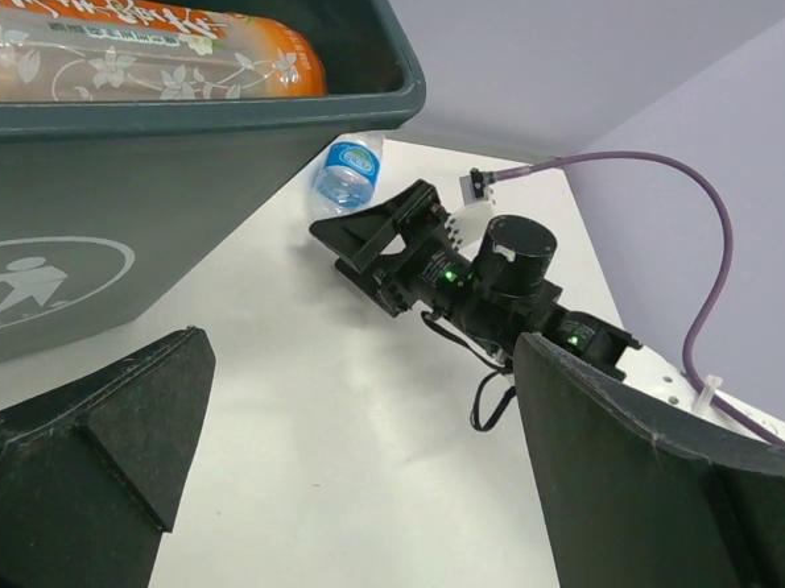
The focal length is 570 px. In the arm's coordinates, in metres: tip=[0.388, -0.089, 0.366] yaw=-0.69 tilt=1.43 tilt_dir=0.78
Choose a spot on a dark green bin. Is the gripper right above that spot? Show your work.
Dark green bin: pixel (11, 207)
Spot straight below the gripper: (98, 501)
Offset right in the picture ≈ -0.090 m
Offset up in the picture ≈ 0.052 m
Picture right, in the arm's axes = (cos(yaw), sin(yaw)) = (cos(-0.69), sin(-0.69)) = (0.771, -0.637)
Picture up, in the arm's axes = (-sin(yaw), cos(yaw)) = (0.637, 0.771)
Move = offset right × picture right + offset up × picture up = -0.090 × (0.771, -0.637) + 0.052 × (0.637, 0.771) = (-0.036, 0.097) m
New position = tip + move = (0.388, -0.089) + (-0.036, 0.097) = (0.352, 0.008) m
Length of the move = √((-0.036)² + 0.097²) = 0.103 m
Lined up (within 0.02 m)? 0.103 ≥ 0.02, so no
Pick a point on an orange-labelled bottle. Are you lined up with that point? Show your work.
Orange-labelled bottle: pixel (75, 48)
Spot straight below the gripper: (98, 501)
Offset right in the picture ≈ -0.086 m
Offset up in the picture ≈ 0.084 m
Picture right, in the arm's axes = (cos(yaw), sin(yaw)) = (cos(-0.69), sin(-0.69)) = (0.771, -0.637)
Picture up, in the arm's axes = (-sin(yaw), cos(yaw)) = (0.637, 0.771)
Move = offset right × picture right + offset up × picture up = -0.086 × (0.771, -0.637) + 0.084 × (0.637, 0.771) = (-0.013, 0.120) m
New position = tip + move = (0.388, -0.089) + (-0.013, 0.120) = (0.375, 0.031) m
Length of the move = √((-0.013)² + 0.120²) = 0.121 m
Lined up (within 0.02 m)? 0.121 ≥ 0.02, so no
